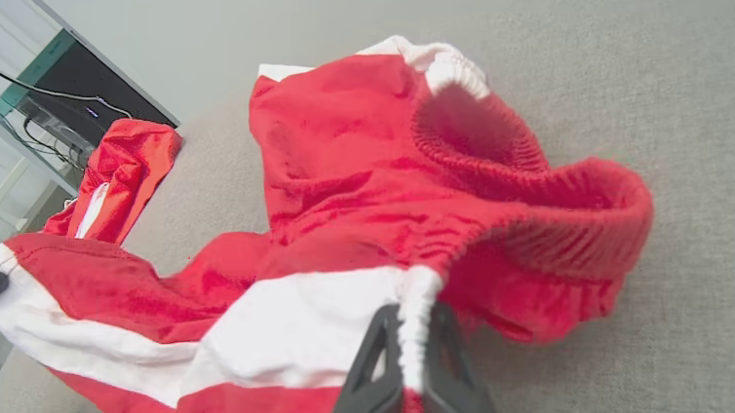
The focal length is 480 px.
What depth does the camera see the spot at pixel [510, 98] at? Around 24.1cm
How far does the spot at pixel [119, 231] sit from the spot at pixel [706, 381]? Around 49.3cm
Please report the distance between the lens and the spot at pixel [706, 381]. Around 11.8cm
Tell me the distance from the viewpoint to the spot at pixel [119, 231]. Around 48.3cm
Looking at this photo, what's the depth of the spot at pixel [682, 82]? Around 18.4cm
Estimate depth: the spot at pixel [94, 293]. Around 22.1cm
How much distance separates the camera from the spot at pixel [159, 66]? Around 102.4cm
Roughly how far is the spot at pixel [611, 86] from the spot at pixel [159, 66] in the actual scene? Around 100.0cm
